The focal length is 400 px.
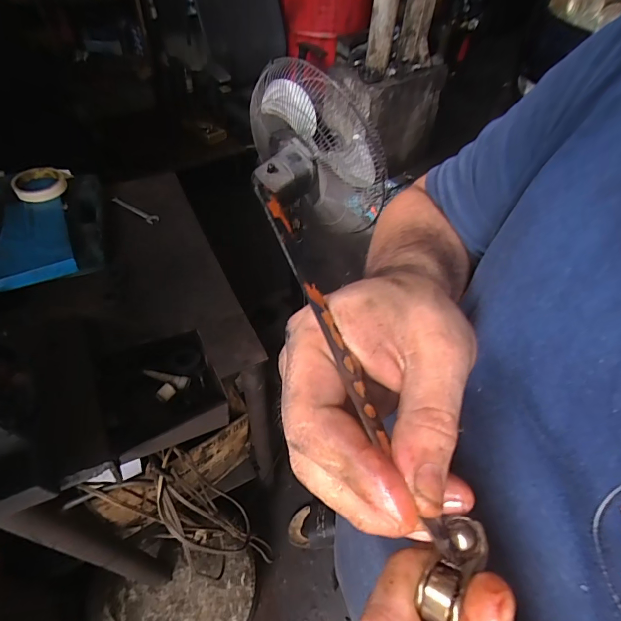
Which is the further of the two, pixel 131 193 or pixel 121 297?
pixel 131 193

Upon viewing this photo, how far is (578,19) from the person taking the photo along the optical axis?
209.1 centimetres

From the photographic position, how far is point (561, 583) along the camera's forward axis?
196 millimetres

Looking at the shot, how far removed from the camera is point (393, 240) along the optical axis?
0.928 ft

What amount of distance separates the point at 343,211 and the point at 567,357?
3.132 feet

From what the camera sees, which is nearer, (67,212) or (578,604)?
(578,604)

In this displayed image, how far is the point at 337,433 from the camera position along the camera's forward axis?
129mm

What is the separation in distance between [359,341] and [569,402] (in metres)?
0.124

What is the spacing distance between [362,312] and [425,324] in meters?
0.027

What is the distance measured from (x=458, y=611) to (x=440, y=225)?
0.814ft

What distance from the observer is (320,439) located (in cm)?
12.8

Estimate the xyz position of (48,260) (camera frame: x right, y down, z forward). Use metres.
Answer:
(-0.441, -0.084, 0.665)

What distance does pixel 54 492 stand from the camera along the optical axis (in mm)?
263

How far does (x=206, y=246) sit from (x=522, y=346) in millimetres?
733

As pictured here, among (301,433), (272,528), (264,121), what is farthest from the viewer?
(272,528)

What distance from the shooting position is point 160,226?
0.883m

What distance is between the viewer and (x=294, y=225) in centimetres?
119.9

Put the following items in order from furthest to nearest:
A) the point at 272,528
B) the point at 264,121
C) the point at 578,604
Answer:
the point at 272,528 → the point at 264,121 → the point at 578,604

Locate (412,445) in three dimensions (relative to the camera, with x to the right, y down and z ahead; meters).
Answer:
(0.034, 0.045, 0.133)

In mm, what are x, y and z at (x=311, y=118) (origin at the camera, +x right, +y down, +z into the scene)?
(3, -441, 909)

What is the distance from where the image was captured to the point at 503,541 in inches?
8.57

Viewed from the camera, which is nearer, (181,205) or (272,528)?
(181,205)

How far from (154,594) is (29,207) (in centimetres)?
85.6
